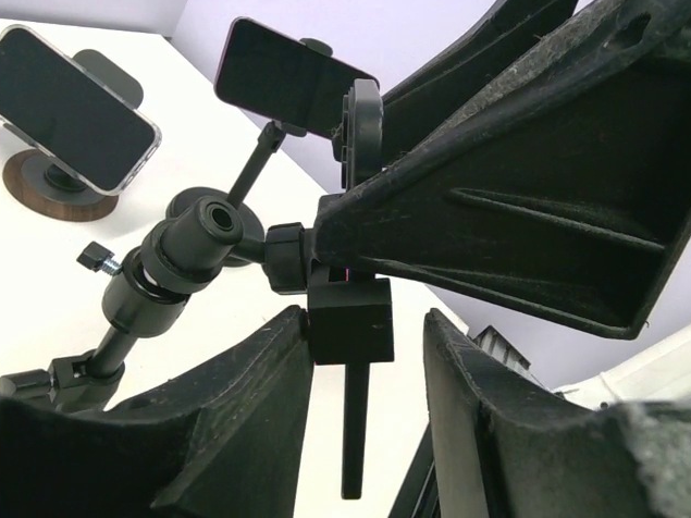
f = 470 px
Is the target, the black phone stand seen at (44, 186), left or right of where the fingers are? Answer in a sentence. To line up with the black phone stand seen at (44, 186), the gripper must shift left.
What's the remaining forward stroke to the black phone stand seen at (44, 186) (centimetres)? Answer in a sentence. Ignoring sideways offset, the black phone stand seen at (44, 186) is ahead of the fingertips along the gripper's axis by 23.8 centimeters.
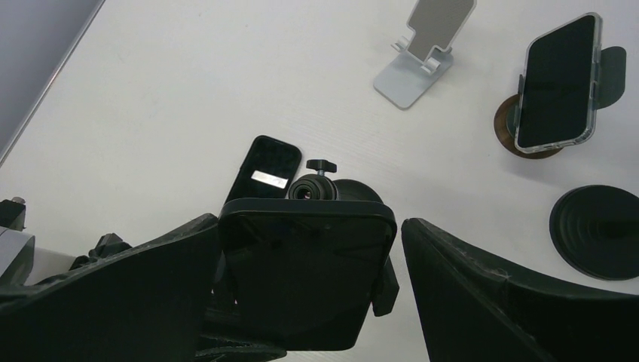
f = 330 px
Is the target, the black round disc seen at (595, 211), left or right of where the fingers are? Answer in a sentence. To line up with the black round disc seen at (595, 211), the gripper must shift right.
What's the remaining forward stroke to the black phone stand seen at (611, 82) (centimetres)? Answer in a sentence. Ignoring sideways offset, the black phone stand seen at (611, 82) is ahead of the fingertips along the gripper's axis by 19.1 centimeters.
